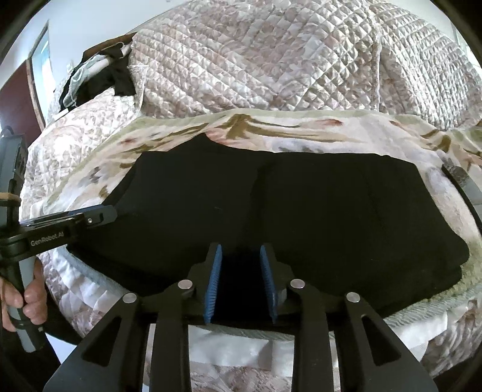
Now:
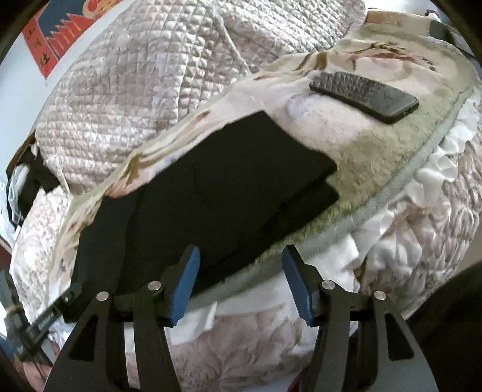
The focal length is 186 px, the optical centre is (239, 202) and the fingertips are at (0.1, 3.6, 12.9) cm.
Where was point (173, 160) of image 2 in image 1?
[305, 148]
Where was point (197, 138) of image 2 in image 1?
[335, 143]
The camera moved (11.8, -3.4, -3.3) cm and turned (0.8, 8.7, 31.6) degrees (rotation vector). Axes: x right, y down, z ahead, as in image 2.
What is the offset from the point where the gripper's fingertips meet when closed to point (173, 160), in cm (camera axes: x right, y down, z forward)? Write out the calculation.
Same point in image 1: (305, 148)
Lens distortion: too large to triangulate
Depth by eye ≈ 29.9 cm
Right of the camera ≈ -11.4 cm
Down from the camera ≈ -7.1 cm
From the fingertips = (right, down, depth) − fingertips = (-11.4, -7.1, 29.9) − (0.1, 3.6, 12.9) = (-11.5, -10.7, 17.0) cm
Between the fingers? no
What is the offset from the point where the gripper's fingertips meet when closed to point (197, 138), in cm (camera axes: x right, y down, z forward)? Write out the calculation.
Same point in image 1: (335, 143)
Lens distortion: too large to triangulate
Depth by eye ≈ 31.3 cm
Right of the camera ≈ -7.5 cm
Down from the camera ≈ -11.4 cm
From the fingertips = (right, down, depth) − fingertips = (-7.5, -11.4, 31.3) − (0.1, 3.6, 12.9) = (-7.6, -15.0, 18.4) cm
Between the fingers? no
